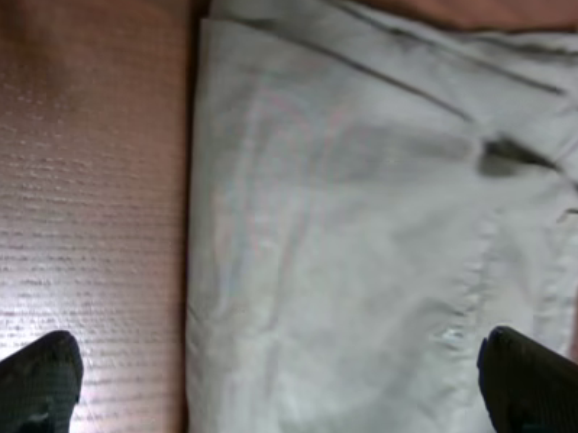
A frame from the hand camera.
* **the beige garment at pixel x=396, y=235 sideways correction (cm; count right as positive):** +6.2
* **the beige garment at pixel x=396, y=235 z distance from camera (cm):** 25.2
